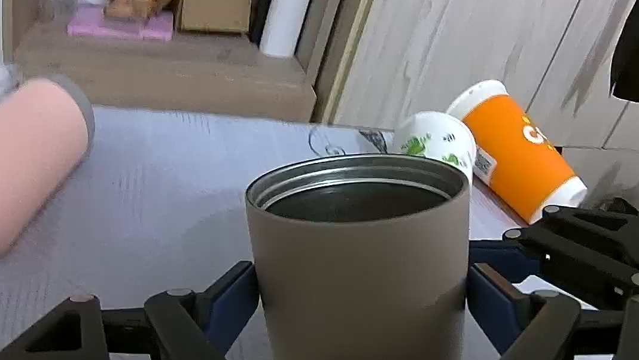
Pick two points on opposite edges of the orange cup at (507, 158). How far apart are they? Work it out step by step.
Real size ≈ 6.6 cm
Edge pixels: (482, 180), (540, 132)
Size in the image = √((540 − 482)² + (180 − 132)²) = 75 px
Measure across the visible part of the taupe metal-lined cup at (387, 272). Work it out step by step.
Real size ≈ 6.0 cm
Edge pixels: (256, 269), (466, 275)
Size in the image = √((466 − 256)² + (275 − 269)²) = 210 px
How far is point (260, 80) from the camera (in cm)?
61.7
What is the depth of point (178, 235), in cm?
23.9
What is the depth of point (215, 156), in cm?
30.9
